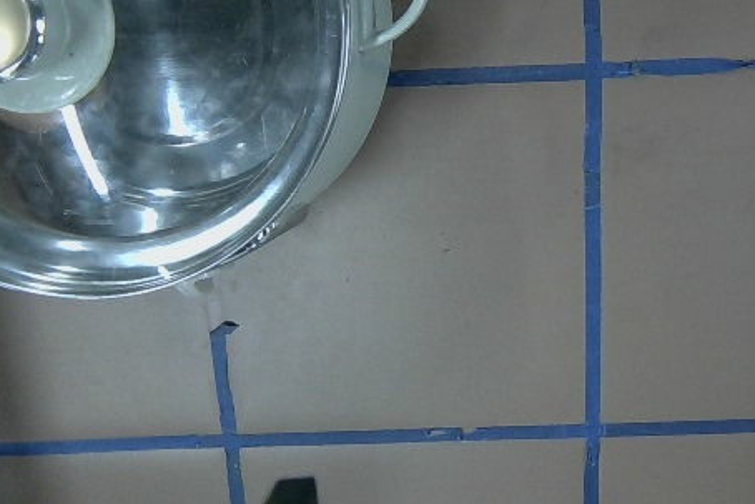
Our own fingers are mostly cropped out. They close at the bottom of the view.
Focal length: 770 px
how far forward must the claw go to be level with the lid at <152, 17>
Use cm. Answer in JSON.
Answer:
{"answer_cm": 28.2}
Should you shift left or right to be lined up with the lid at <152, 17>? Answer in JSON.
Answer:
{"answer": "left"}
